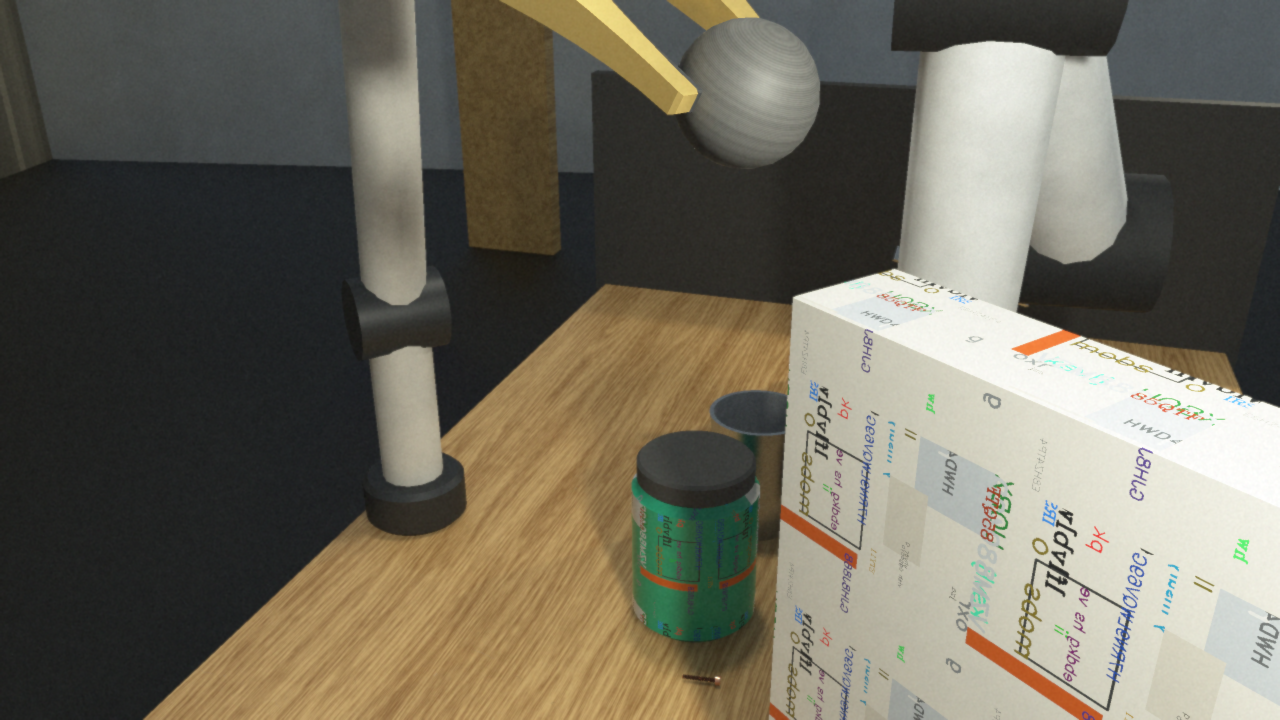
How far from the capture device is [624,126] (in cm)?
117.1

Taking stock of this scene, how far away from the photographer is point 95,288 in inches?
119.16

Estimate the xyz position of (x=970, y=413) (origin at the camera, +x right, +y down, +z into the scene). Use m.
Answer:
(0.107, 0.017, 0.342)

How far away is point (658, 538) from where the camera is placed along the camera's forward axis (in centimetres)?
63.2

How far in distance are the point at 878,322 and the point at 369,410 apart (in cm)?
205.5

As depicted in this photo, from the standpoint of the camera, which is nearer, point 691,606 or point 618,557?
point 691,606

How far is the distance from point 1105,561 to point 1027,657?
0.05 meters

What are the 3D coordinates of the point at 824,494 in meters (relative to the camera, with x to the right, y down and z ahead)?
(0.072, 0.052, 0.413)

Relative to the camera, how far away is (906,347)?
35.8cm

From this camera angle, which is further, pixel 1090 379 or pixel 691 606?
pixel 691 606

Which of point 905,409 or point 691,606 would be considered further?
point 691,606

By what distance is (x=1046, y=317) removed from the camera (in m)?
1.10

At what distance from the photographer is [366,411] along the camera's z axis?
2.31 meters

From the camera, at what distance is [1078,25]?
49.2 cm

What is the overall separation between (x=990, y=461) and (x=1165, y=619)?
0.07 metres

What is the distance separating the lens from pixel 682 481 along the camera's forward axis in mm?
619

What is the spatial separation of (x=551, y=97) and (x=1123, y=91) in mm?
2154
